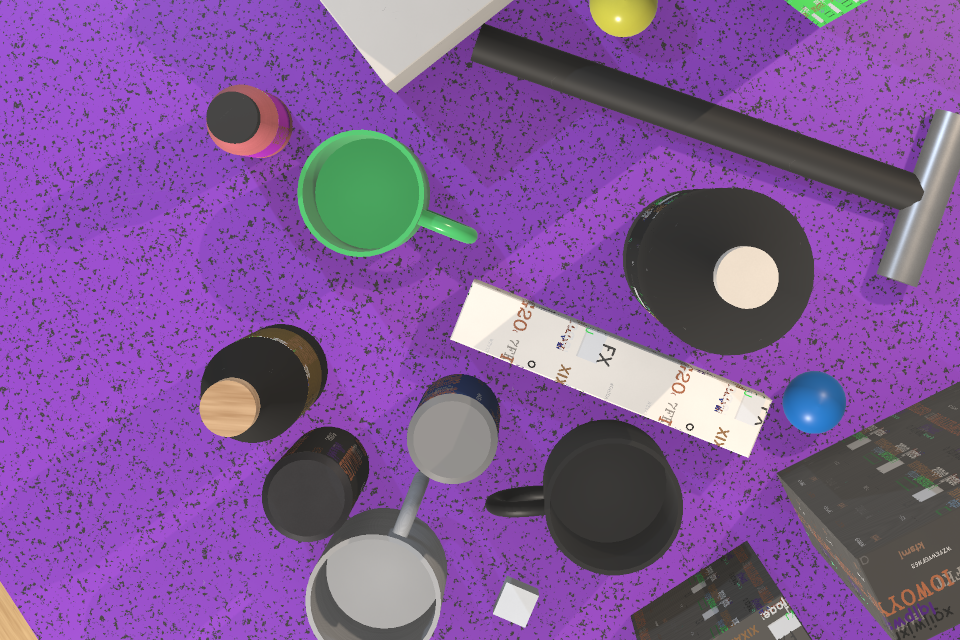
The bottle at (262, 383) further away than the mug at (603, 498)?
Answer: nope
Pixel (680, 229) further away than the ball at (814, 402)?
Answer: nope
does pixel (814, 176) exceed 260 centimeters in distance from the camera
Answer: nope
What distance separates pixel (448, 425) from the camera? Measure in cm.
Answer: 112 centimeters
